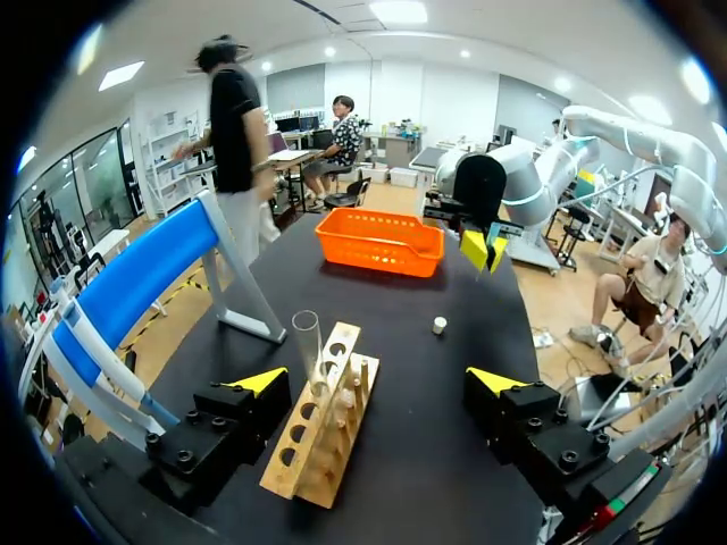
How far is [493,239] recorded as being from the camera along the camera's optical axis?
21.7cm

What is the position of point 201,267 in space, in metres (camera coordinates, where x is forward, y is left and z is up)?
(1.809, 1.611, 0.157)

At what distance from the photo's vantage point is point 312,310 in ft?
1.524

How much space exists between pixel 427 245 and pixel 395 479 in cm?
53.3

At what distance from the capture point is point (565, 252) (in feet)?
7.127

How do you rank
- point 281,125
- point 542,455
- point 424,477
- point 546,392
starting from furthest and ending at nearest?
1. point 281,125
2. point 424,477
3. point 546,392
4. point 542,455

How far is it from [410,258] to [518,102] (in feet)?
16.783

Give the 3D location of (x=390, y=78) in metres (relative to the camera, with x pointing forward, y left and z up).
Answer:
(3.413, -0.280, 3.994)

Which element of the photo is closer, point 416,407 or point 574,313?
point 416,407

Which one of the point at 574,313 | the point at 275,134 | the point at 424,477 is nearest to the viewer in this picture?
the point at 424,477

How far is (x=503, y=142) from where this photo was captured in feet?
11.726

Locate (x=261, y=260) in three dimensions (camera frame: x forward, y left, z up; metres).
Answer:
(0.588, 0.302, 0.063)

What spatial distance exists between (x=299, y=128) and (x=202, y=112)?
2273 millimetres

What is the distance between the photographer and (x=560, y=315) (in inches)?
59.53

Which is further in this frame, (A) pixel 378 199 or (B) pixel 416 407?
(A) pixel 378 199

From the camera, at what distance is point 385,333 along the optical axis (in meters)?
0.431

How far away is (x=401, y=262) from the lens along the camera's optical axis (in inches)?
21.24

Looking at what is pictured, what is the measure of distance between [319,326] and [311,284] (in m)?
0.123

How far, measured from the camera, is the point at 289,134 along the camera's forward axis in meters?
3.983

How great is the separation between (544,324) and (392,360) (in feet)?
5.311

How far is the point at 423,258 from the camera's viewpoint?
51.5 centimetres

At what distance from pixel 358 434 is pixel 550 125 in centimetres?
570.2

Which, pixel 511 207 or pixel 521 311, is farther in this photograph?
pixel 521 311
